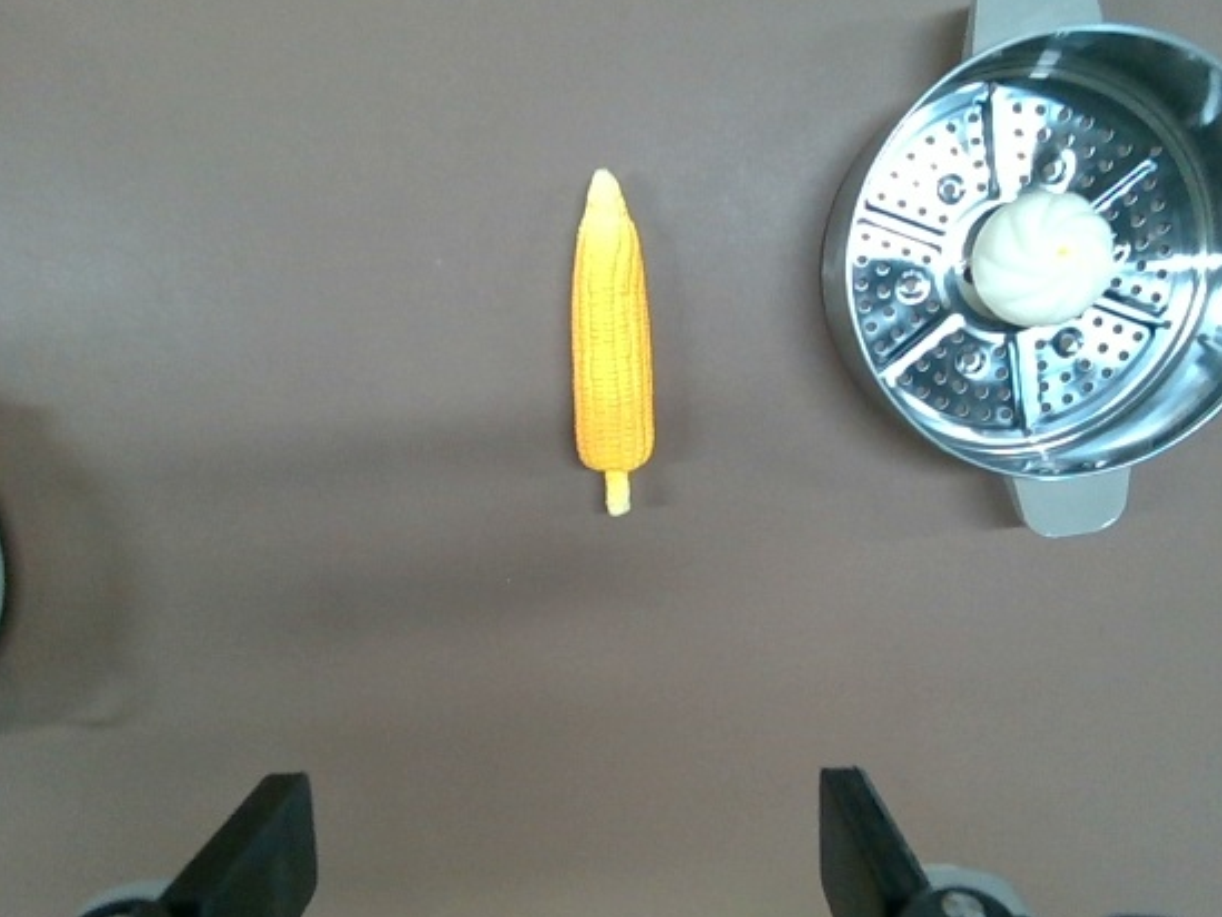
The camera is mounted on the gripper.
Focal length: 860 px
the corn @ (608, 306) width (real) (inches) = 2
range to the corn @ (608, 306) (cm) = 51
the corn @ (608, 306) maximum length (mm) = 211
